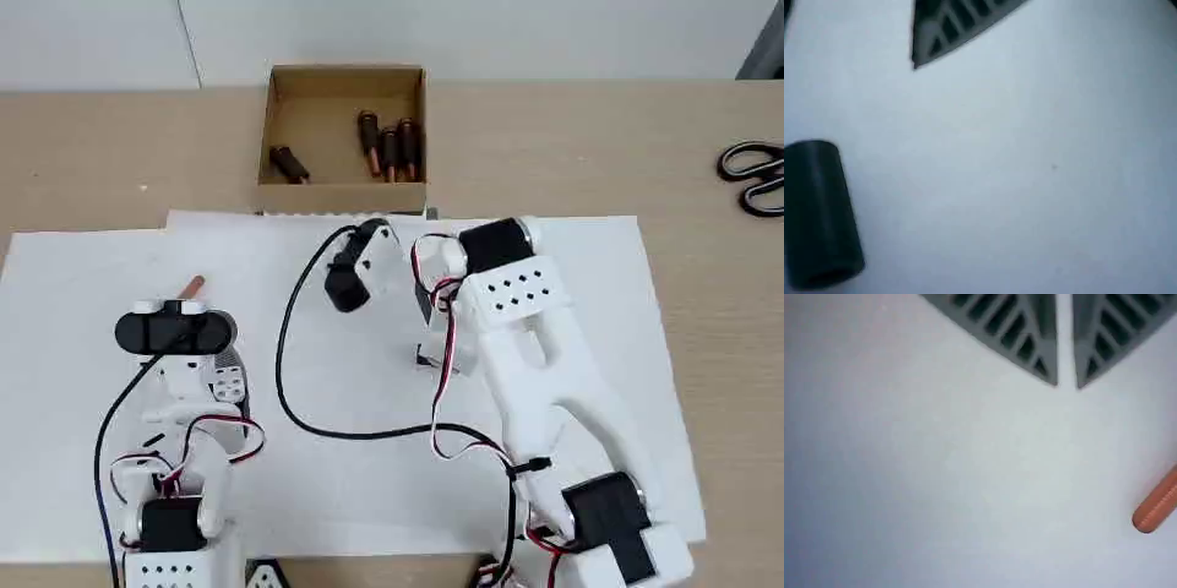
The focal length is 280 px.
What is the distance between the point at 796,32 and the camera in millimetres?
176
